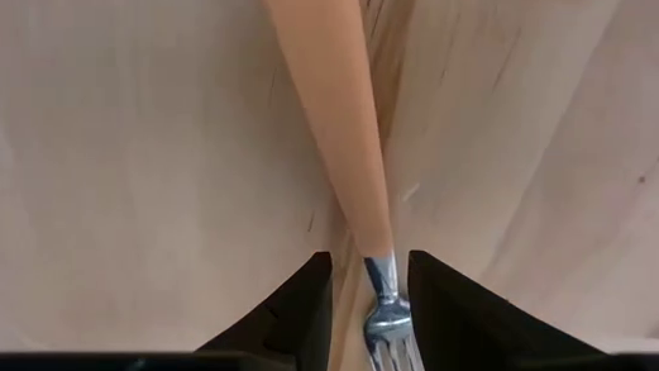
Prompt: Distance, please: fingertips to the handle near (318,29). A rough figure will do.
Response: 6 centimetres

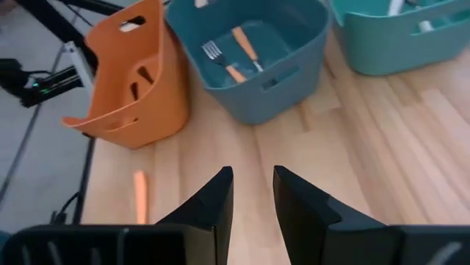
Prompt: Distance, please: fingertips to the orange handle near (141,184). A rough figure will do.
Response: 34 centimetres

